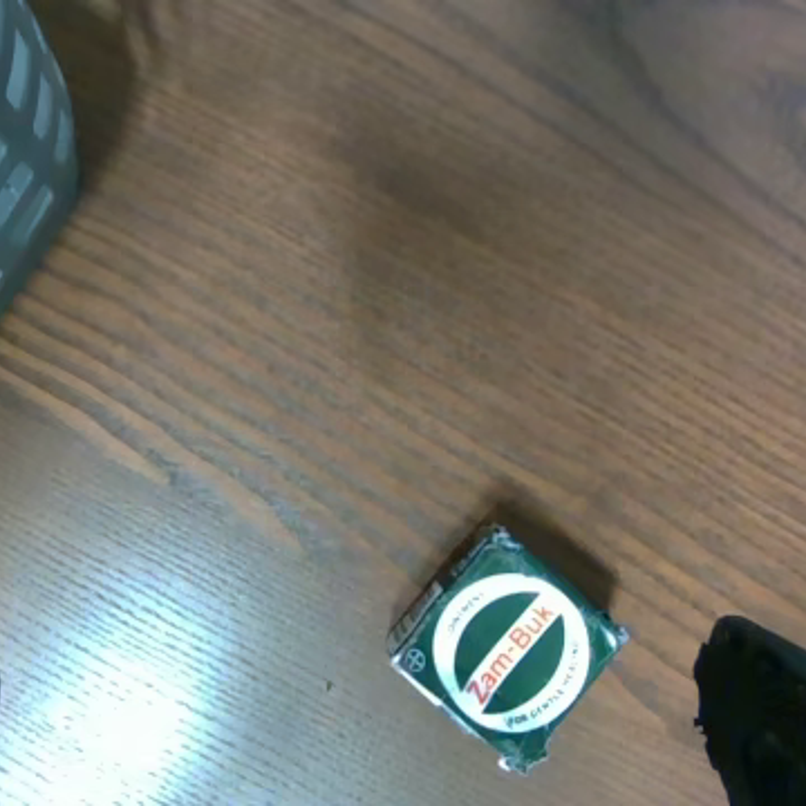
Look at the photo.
Give the straight-line distance between the green Zam-Buk tin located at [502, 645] and the tool tip. (Unit: mm)
184
